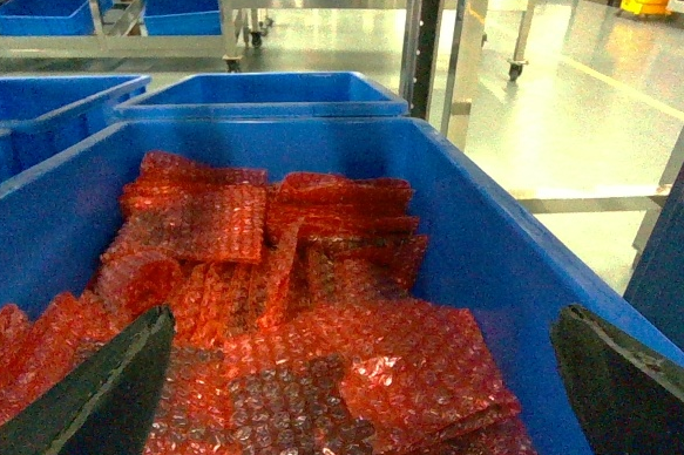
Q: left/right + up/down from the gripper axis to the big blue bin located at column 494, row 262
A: 98 mm right; 102 mm down
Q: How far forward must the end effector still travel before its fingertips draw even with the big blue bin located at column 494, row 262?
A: ~161 mm
